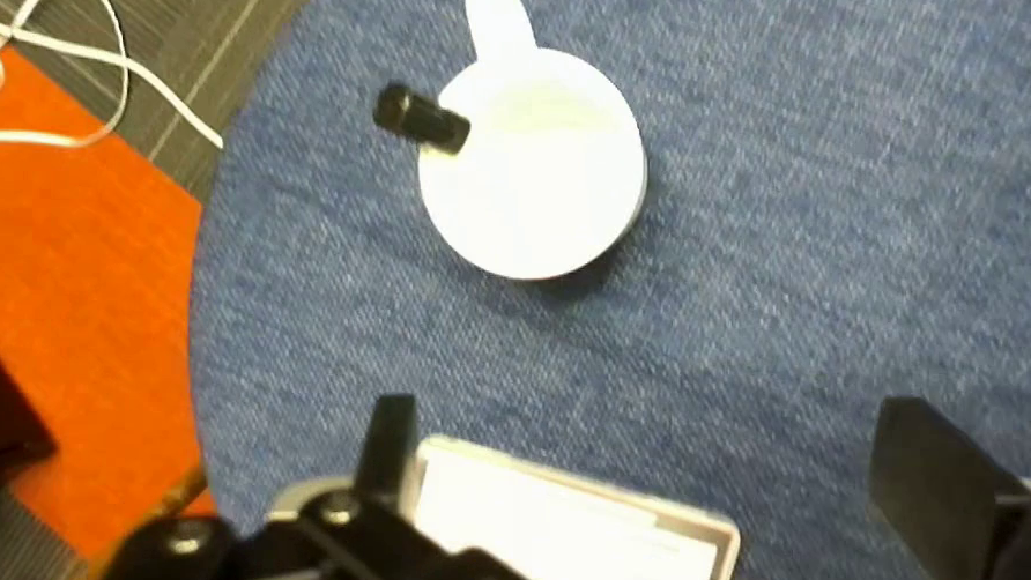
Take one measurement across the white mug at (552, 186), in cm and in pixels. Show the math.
Real size ~ 8.9 cm
Edges: (447, 84), (613, 245)
Size in the image = sqrt((613 - 447)**2 + (245 - 84)**2) = 231 px
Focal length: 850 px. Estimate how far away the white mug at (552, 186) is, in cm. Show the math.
Distance = focal length * real size / size in the image = 850 * 8.9 / 231 = 32.7 cm
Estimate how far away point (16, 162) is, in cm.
121.0
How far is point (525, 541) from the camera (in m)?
0.449
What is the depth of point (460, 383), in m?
0.461
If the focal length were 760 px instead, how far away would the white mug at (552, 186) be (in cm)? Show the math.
Distance = focal length * real size / size in the image = 760 * 8.9 / 231 = 29.3 cm
